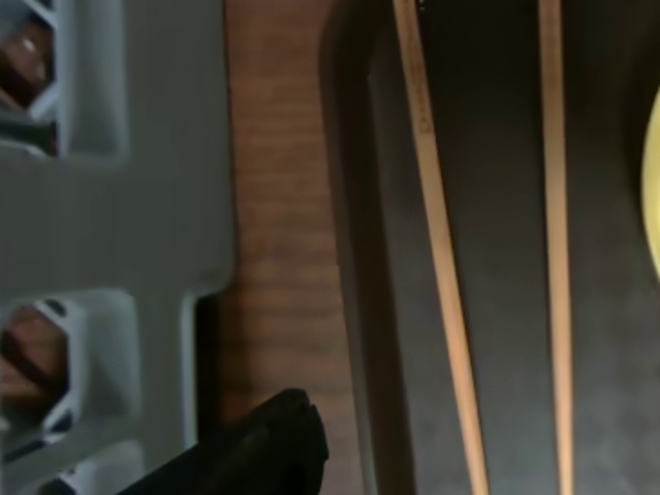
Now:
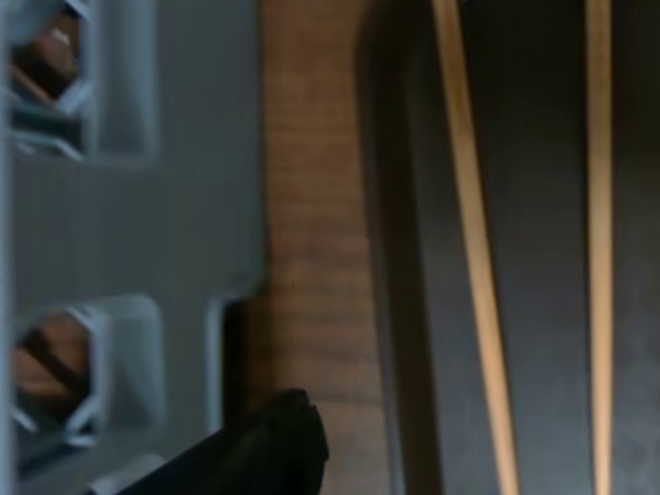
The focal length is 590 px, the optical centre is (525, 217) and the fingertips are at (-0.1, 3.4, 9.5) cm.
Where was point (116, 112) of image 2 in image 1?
[87, 115]
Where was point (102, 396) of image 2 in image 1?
[78, 390]
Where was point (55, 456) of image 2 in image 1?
[31, 449]
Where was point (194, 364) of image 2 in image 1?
[168, 355]
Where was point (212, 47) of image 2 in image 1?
[180, 53]
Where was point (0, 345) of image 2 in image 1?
out of view
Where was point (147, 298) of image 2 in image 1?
[123, 292]
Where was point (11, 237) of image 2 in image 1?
out of view
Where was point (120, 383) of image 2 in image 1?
[96, 375]
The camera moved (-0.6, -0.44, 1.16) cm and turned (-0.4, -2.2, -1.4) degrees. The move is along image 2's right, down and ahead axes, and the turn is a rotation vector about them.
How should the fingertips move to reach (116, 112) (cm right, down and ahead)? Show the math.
In image 1: (87, 115)
Lens distortion: small
With the camera's turn undone = (87, 115) rotated by (0.4, 2.2, 1.4) degrees = (123, 103)
Disparity in y = 103 - 112 = -9 px, too small to triangulate
Estimated depth: about 14.9 cm
Right of the camera: about -10.5 cm
Down from the camera: about -2.7 cm
From the fingertips = (right, down, depth) - fingertips = (-10.5, -2.7, 14.9) - (-0.1, 3.4, 9.5) = (-10.4, -6.1, 5.4) cm
Would the fingertips close on that exact spot? no
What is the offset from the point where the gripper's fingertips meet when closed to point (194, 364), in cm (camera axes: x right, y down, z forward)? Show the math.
In image 1: (168, 355)
Lens distortion: small
With the camera's turn undone = (168, 355) rotated by (0.4, 2.2, 1.4) degrees = (196, 339)
Disparity in y = 339 - 364 = -25 px
Pixels from centre = 339 - 217 = 122 px
Depth = (focal length * move down - pixels from centre * move ahead) / disparity = (590 * (-0.44) - 122 * 1.16) / (-25) = (-259.6 - 141.52) / (-25) = -401.12 / (-25) = 16.0 cm
Right of the camera = (x - centre x) * depth / focal length = (194 - 525) * 16.0 / 590 = -9.0 cm
Down from the camera = (y - centre y) * depth / focal length = (364 - 217) * 16.0 / 590 = 4.0 cm
From the fingertips = (right, down, depth) - fingertips = (-9.0, 4.0, 16.0) - (-0.1, 3.4, 9.5) = (-8.9, 0.6, 6.5) cm
Would the fingertips close on that exact spot? no
